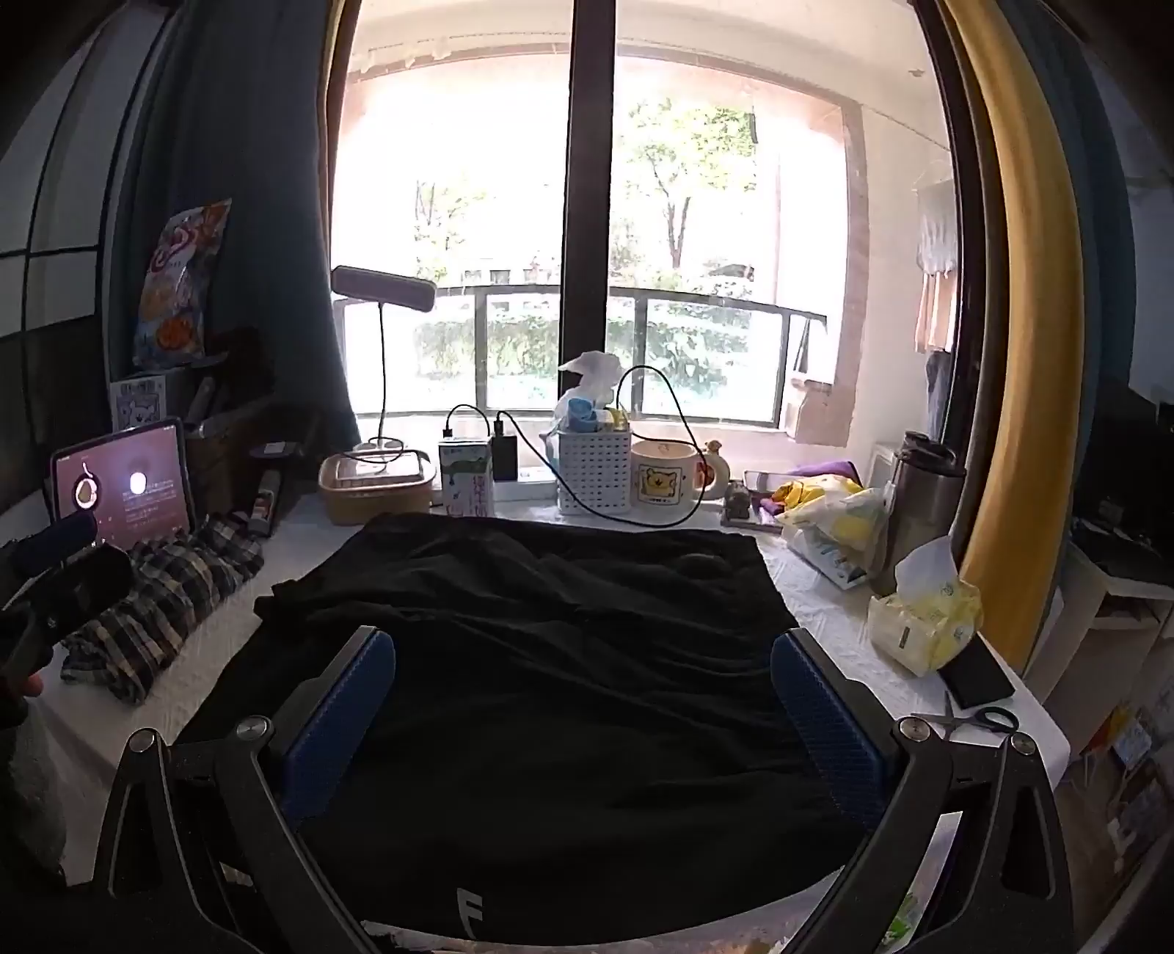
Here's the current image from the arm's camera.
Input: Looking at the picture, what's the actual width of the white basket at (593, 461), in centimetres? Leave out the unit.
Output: 9.5
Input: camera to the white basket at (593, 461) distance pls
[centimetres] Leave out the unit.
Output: 59.1
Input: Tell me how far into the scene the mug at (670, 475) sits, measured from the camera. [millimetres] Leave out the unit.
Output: 604
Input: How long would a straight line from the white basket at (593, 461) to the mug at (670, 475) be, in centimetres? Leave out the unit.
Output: 10.7
